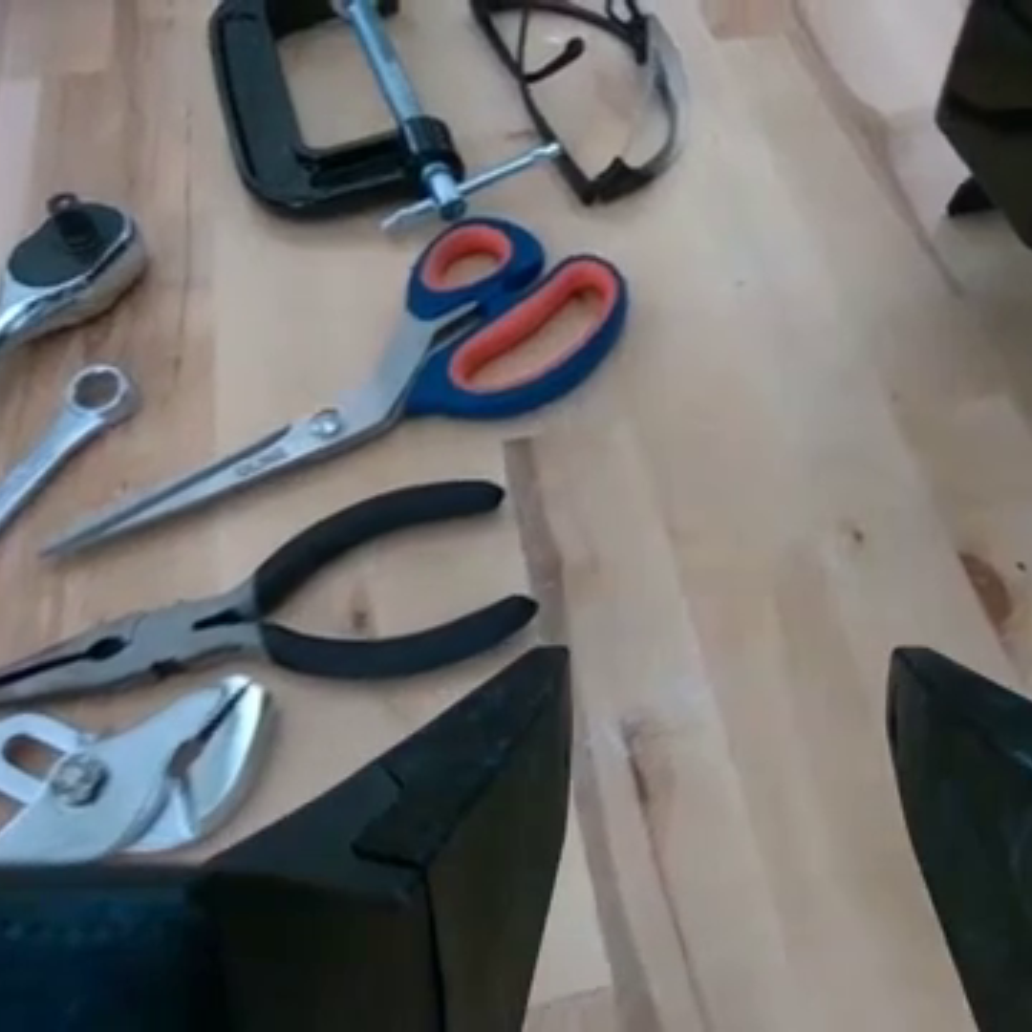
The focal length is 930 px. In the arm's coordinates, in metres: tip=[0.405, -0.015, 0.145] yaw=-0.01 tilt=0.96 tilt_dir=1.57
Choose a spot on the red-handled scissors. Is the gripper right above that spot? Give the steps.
Red-handled scissors: at (474, 319)
Where the gripper would land: (690, 923)
Gap right in the picture ≈ -0.071 m
Gap up in the picture ≈ 0.190 m
Picture right, in the arm's axes = (cos(yaw), sin(yaw)) = (cos(-0.01), sin(-0.01)) = (1.000, -0.010)
Picture up, in the arm's axes = (-sin(yaw), cos(yaw)) = (0.010, 1.000)
Move = gap right · picture right + gap up · picture up = -0.071 · (1.000, -0.010) + 0.190 · (0.010, 1.000) = (-0.069, 0.191) m
Goal = tip + move = (0.405, -0.015) + (-0.069, 0.191) = (0.336, 0.176) m
Length of the move = √((-0.069)² + 0.191²) = 0.203 m
Lined up (within 0.02 m)? 0.203 ≥ 0.02, so no
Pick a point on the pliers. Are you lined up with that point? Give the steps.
Pliers: at (156, 643)
Where the gripper would land: (690, 923)
Gap right in the picture ≈ -0.146 m
Gap up in the picture ≈ 0.067 m
Picture right, in the arm's axes = (cos(yaw), sin(yaw)) = (cos(-0.01), sin(-0.01)) = (1.000, -0.010)
Picture up, in the arm's axes = (-sin(yaw), cos(yaw)) = (0.010, 1.000)
Move = gap right · picture right + gap up · picture up = -0.146 · (1.000, -0.010) + 0.067 · (0.010, 1.000) = (-0.145, 0.068) m
Goal = tip + move = (0.405, -0.015) + (-0.145, 0.068) = (0.260, 0.053) m
Length of the move = √((-0.145)² + 0.068²) = 0.160 m
Lined up (within 0.02 m)? 0.160 ≥ 0.02, so no
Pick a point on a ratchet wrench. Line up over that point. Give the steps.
Ratchet wrench: at (78, 259)
Where the gripper would land: (690, 923)
Gap right in the picture ≈ -0.206 m
Gap up in the picture ≈ 0.203 m
Picture right, in the arm's axes = (cos(yaw), sin(yaw)) = (cos(-0.01), sin(-0.01)) = (1.000, -0.010)
Picture up, in the arm's axes = (-sin(yaw), cos(yaw)) = (0.010, 1.000)
Move = gap right · picture right + gap up · picture up = -0.206 · (1.000, -0.010) + 0.203 · (0.010, 1.000) = (-0.204, 0.205) m
Goal = tip + move = (0.405, -0.015) + (-0.204, 0.205) = (0.201, 0.190) m
Length of the move = √((-0.204)² + 0.205²) = 0.289 m
Lined up before the move (within 0.02 m)? 0.289 ≥ 0.02, so no
